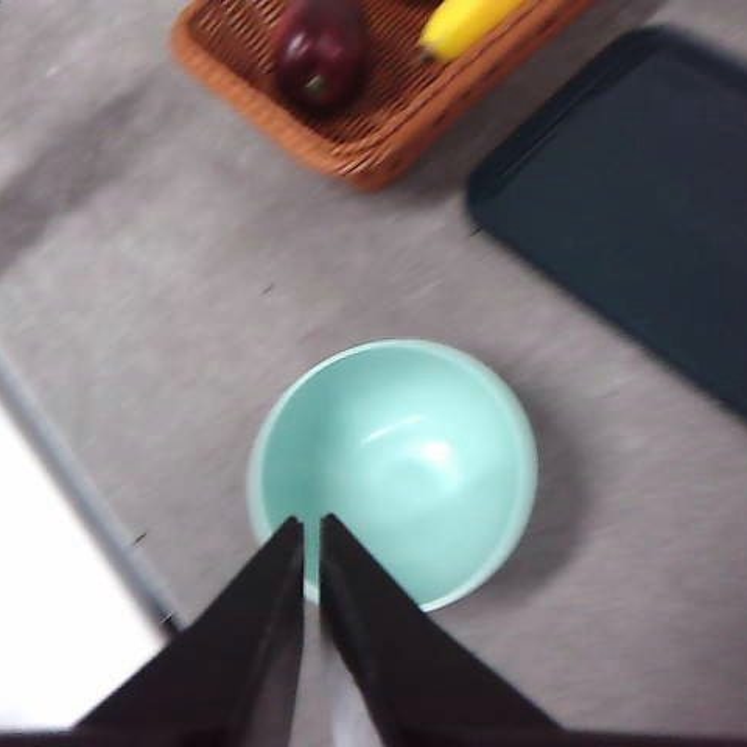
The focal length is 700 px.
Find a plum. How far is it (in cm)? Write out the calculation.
Pixel: (318, 47)
Opposite edges: (273, 58), (369, 58)
Apparent size = 369 - 273 = 96 px
Actual size ~ 5.7 cm
Distance = focal length * actual size / apparent size = 700 * 5.7 / 96 = 41.6 cm
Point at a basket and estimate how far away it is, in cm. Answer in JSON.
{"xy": [391, 153], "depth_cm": 36.1}
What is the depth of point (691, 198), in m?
0.365
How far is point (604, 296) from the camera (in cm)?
35.6
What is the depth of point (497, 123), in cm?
42.2
